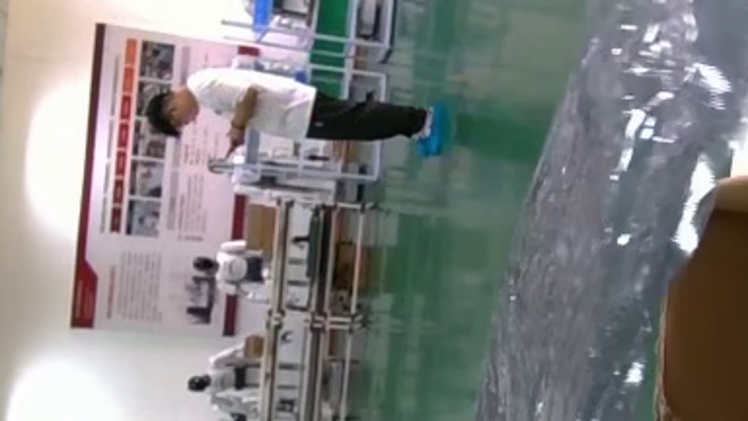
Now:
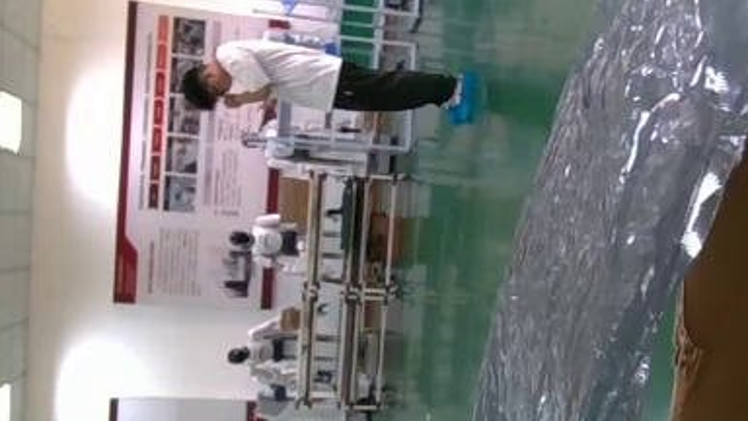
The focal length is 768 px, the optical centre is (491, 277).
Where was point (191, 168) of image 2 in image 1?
[156, 192]
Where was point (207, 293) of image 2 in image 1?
[168, 319]
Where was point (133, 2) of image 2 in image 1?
[101, 25]
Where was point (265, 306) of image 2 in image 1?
[228, 333]
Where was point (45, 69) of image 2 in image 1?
[8, 89]
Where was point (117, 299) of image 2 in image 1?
[75, 323]
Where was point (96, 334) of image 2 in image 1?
[51, 359]
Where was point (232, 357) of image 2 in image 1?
[193, 385]
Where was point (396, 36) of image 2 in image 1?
[366, 66]
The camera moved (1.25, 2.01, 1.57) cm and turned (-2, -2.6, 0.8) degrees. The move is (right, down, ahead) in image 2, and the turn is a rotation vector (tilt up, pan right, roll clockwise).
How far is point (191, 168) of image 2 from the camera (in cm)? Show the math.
In image 1: (156, 192)
Lens distortion: small
With the camera's turn undone = (156, 192) rotated by (2, 2.6, -0.8) degrees = (194, 171)
Disparity in x = 194 - 191 = 3 px, too small to triangulate
Depth ≈ 609.7 cm
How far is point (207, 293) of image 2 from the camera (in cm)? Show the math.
In image 1: (168, 319)
Lens distortion: small
With the camera's turn undone = (168, 319) rotated by (2, 2.6, -0.8) degrees = (209, 296)
Disparity in y = 296 - 293 = 3 px, too small to triangulate
Depth ≈ 622.2 cm
